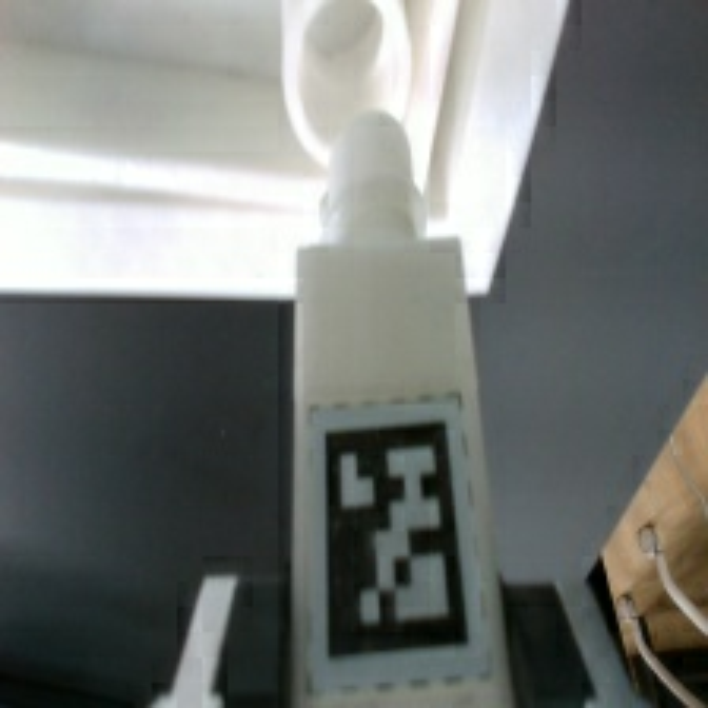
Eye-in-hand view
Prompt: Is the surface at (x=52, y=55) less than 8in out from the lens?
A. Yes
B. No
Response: A. Yes

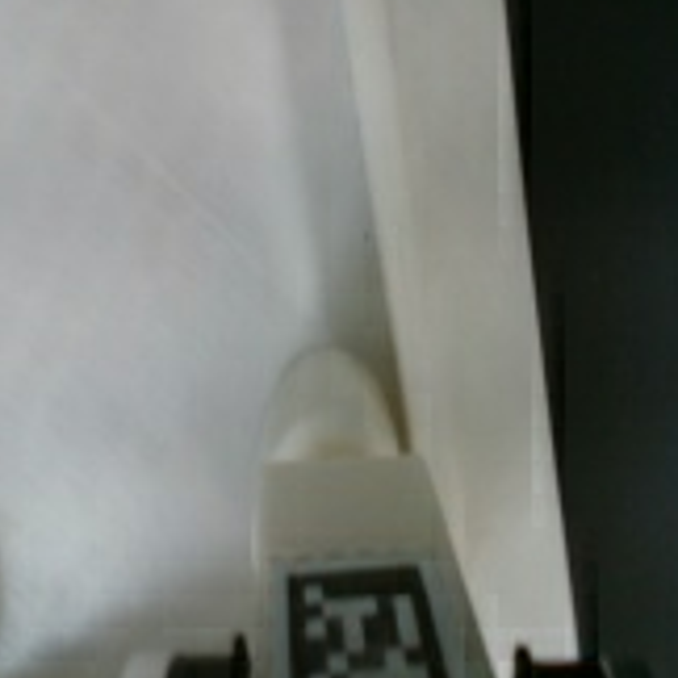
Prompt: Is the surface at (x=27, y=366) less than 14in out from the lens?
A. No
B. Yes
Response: B. Yes

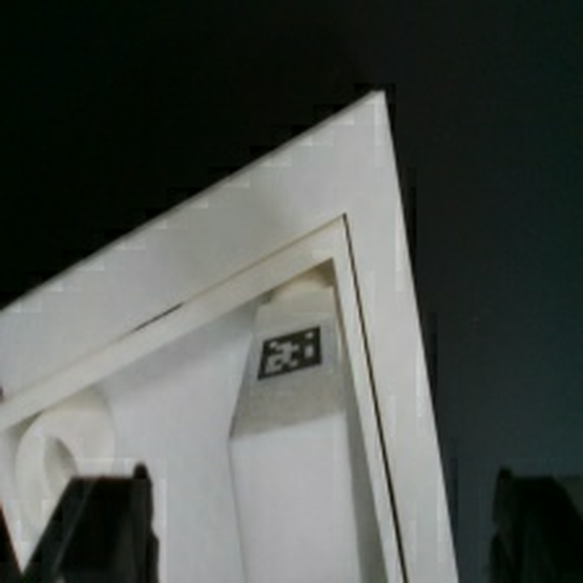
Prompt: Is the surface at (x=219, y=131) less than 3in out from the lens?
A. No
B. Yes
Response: A. No

